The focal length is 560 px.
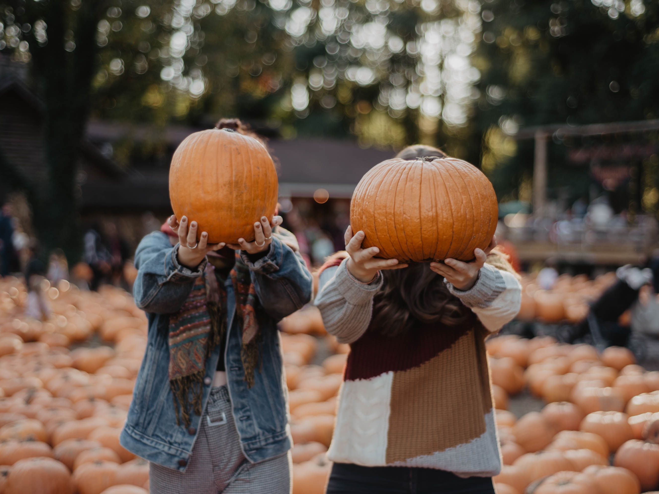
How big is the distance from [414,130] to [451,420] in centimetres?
3745

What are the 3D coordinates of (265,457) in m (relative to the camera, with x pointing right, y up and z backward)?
(-0.22, -0.72, -1.92)

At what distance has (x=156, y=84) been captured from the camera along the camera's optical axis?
16.5 meters

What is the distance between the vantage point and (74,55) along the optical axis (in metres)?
14.1

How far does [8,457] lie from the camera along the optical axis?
341 cm

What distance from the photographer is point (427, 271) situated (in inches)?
81.4

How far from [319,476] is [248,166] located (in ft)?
6.48

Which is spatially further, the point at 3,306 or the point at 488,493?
the point at 3,306

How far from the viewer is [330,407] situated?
4.32 meters

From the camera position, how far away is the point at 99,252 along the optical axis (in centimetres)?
1334

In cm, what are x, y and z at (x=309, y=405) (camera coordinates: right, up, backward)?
(-15, -123, -432)

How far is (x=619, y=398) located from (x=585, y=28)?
2235cm

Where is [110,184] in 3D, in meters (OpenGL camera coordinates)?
(-9.11, 2.62, -23.06)

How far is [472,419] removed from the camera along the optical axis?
1.96m

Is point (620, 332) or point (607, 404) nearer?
point (607, 404)

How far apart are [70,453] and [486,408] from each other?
9.04ft

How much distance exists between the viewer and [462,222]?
6.12 feet

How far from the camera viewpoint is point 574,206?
23819 millimetres

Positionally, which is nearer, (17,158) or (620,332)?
(620,332)

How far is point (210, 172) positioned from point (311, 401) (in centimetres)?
293

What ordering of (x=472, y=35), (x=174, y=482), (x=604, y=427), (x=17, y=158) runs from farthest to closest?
1. (x=472, y=35)
2. (x=17, y=158)
3. (x=604, y=427)
4. (x=174, y=482)

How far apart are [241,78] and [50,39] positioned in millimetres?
7596

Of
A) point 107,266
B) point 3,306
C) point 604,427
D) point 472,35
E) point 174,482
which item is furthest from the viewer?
point 472,35
